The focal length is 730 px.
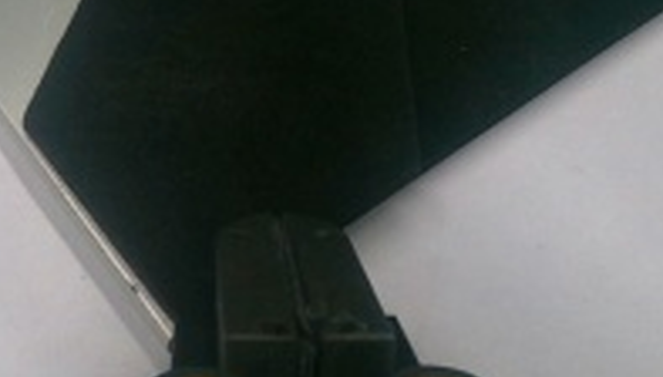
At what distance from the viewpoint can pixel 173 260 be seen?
96 millimetres

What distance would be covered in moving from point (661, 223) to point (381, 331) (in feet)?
0.26

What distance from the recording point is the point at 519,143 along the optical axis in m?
0.14

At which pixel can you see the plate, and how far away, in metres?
(260, 21), 0.134 metres

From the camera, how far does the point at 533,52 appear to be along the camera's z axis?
150 mm

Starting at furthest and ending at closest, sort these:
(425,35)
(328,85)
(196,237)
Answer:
(425,35) → (328,85) → (196,237)

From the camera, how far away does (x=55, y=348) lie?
10.5cm

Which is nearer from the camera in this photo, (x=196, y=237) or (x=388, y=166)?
(x=196, y=237)

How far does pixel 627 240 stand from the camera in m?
0.13

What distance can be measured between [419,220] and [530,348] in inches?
1.05

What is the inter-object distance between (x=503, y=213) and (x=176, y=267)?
0.199 feet

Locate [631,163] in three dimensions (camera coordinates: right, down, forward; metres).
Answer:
(0.052, -0.004, 0.141)

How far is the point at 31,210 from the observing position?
11.7 cm

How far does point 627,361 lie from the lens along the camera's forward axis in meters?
0.12

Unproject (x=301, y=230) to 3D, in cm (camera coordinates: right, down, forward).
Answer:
(-0.4, 0.5, 9.5)

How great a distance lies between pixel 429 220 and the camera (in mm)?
128

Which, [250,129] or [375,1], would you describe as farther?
[375,1]

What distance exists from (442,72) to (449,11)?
1.6 cm
